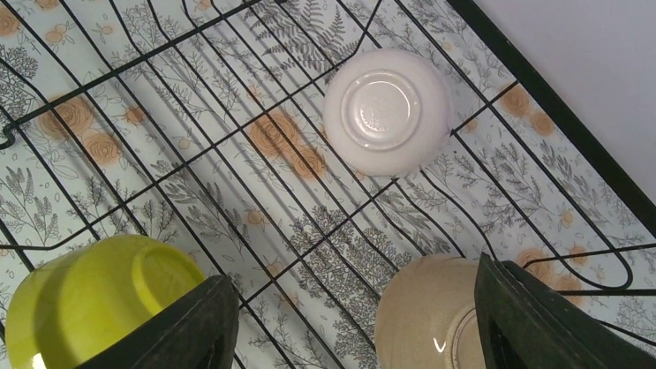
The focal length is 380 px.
Suppose a fan blew on the yellow-green bowl at 104,287 from the side that faces the centre of the picture. Which way would it get pushed, left or right? left
Would swinging the camera left bring the yellow-green bowl at 104,287 closer to the middle of the image? yes
